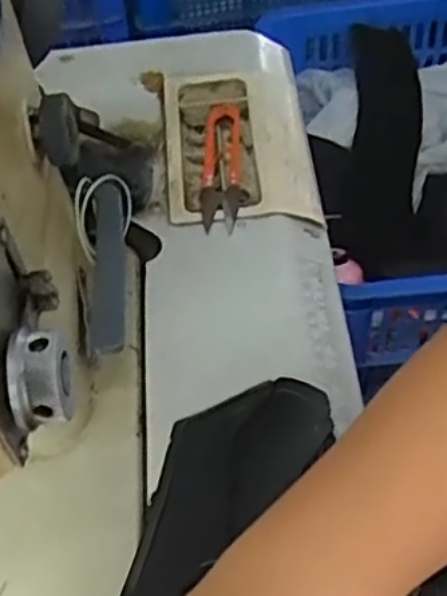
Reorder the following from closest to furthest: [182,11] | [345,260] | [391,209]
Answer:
[345,260] → [391,209] → [182,11]

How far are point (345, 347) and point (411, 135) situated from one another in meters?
0.50

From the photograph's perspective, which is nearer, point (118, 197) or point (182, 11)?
point (118, 197)

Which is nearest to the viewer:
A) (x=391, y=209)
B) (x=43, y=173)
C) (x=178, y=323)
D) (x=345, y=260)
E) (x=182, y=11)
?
(x=43, y=173)

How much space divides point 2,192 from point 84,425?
0.537 ft

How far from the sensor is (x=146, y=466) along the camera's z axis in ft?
1.36

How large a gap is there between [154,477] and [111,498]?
24mm

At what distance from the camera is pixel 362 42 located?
0.88 m

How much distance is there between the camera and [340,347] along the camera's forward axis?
0.47 meters

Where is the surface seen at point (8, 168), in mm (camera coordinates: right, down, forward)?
(-93, -56, 337)

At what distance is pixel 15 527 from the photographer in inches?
15.95

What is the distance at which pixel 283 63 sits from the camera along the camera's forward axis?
0.61m

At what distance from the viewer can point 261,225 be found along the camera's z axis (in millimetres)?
512

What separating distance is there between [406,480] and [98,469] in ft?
0.57

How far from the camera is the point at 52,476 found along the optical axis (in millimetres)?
421

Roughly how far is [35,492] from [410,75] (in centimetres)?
68.4

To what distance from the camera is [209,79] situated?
0.60 meters

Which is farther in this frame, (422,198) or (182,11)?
(182,11)

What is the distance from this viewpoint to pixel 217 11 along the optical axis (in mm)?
1334

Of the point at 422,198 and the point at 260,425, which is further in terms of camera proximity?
the point at 422,198

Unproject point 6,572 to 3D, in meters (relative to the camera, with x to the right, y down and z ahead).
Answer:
(-0.107, 0.134, 0.390)

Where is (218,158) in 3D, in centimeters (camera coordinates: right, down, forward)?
(-0.3, -9.8, 55.3)

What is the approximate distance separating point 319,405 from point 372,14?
603 mm
